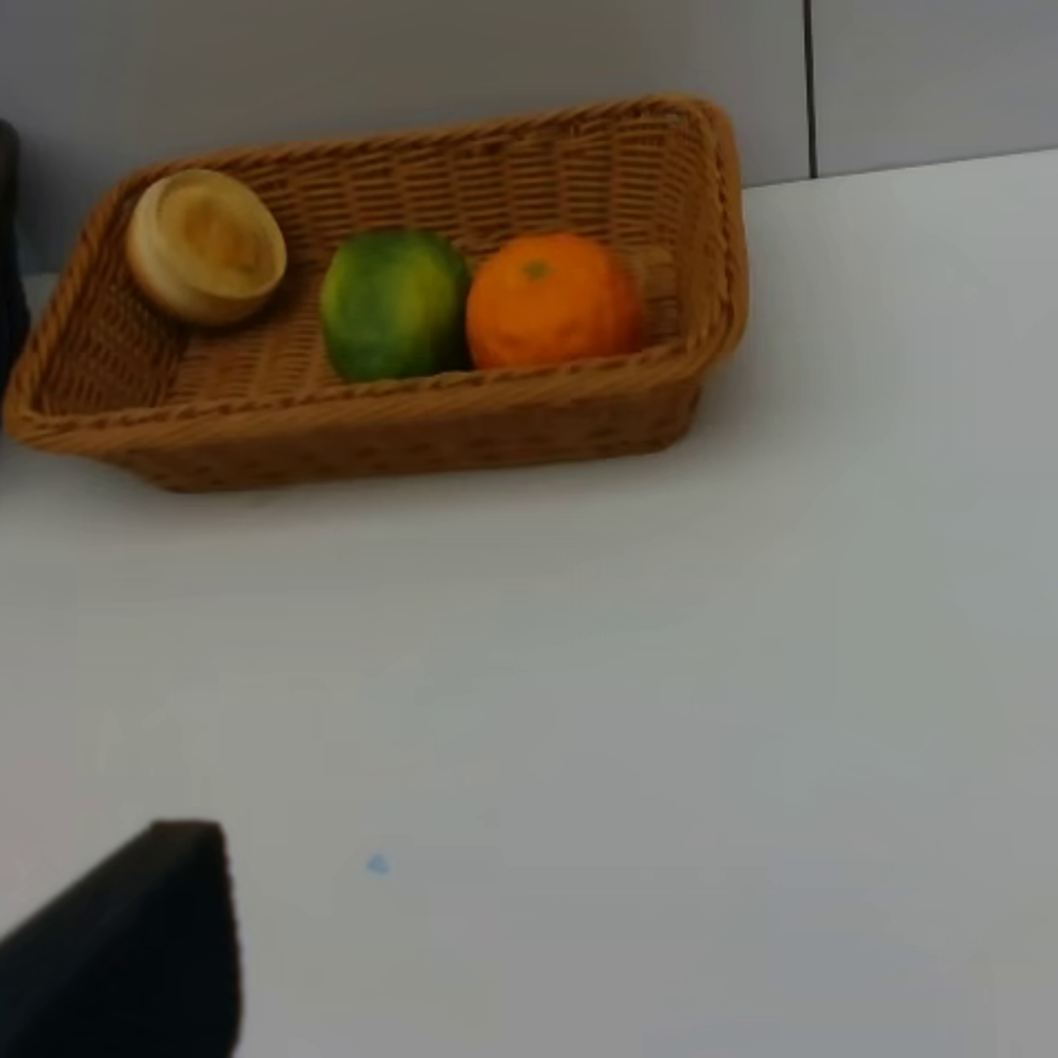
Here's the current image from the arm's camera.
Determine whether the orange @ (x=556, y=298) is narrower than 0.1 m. Yep.
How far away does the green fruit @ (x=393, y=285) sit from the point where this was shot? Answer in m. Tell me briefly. The estimated depth of the green fruit @ (x=393, y=285) from the camera is 0.542 m.
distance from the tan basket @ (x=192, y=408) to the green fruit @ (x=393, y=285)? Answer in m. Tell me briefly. The tan basket @ (x=192, y=408) and the green fruit @ (x=393, y=285) sit about 0.094 m from each other.
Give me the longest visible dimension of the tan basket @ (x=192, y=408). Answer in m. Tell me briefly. Measured end to end, the tan basket @ (x=192, y=408) is approximately 0.301 m.
